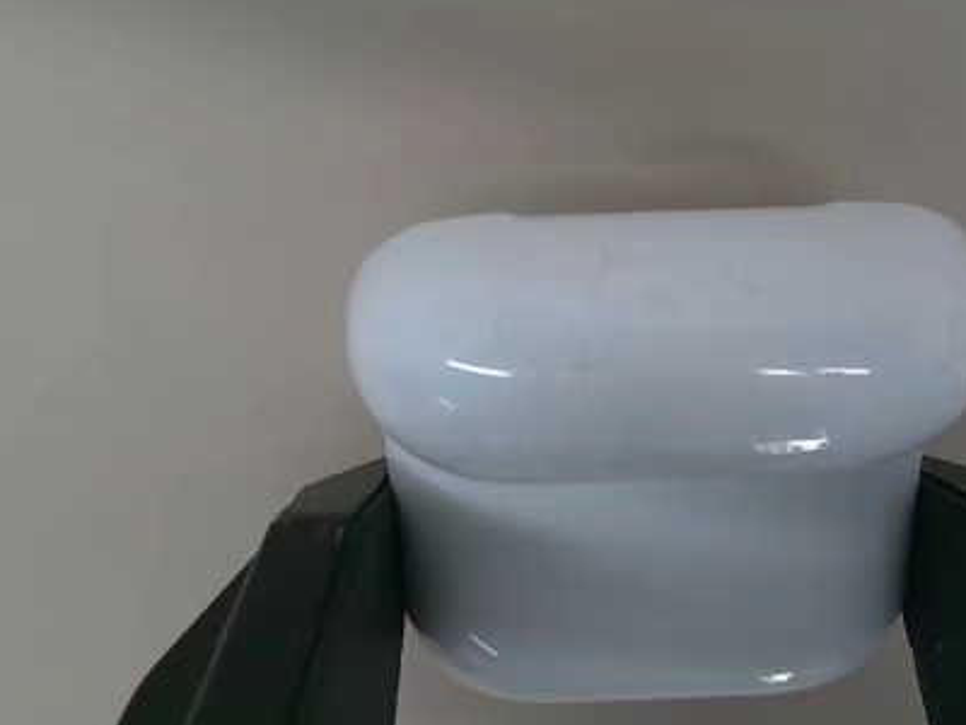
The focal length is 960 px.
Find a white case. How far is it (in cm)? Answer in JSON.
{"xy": [662, 445], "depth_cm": 7.7}
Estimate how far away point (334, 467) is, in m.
0.098
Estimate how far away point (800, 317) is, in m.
0.075
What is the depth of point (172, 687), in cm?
6.6
